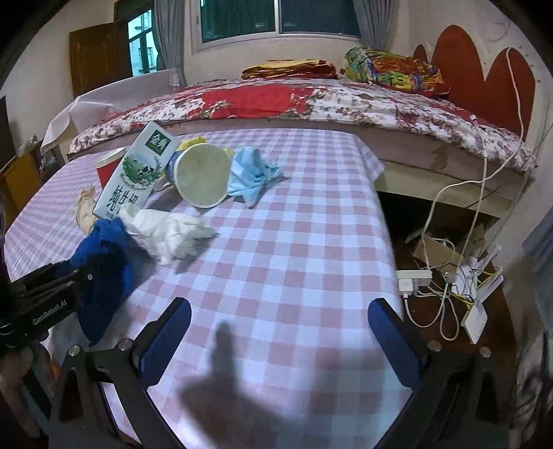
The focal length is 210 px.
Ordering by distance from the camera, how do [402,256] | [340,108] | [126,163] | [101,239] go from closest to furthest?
[101,239], [126,163], [340,108], [402,256]

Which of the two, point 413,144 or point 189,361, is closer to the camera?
point 189,361

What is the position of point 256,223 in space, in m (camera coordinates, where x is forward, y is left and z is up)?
(0.207, 0.022, 0.014)

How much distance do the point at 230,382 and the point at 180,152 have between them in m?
0.232

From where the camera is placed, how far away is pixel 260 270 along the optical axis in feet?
0.544

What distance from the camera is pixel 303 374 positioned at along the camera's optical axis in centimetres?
10.8

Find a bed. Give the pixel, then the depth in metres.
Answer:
(310, 100), 0.408 metres

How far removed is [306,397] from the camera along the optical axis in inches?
3.83

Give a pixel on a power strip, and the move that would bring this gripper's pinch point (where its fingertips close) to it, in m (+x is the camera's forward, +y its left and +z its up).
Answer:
[414, 278], offset (0.439, -0.432, -0.092)

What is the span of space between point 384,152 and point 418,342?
0.500 meters

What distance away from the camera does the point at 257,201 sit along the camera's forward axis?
23.2cm

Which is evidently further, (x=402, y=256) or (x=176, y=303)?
(x=402, y=256)

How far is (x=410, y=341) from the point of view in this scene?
0.065 meters

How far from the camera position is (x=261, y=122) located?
44.5cm

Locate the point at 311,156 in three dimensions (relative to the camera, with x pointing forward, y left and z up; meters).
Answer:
(0.310, -0.050, 0.127)

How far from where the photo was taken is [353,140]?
36.8 cm

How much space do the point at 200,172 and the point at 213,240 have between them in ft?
0.240

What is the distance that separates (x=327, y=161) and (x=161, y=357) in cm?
30.4

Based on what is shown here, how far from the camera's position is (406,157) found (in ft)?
1.441
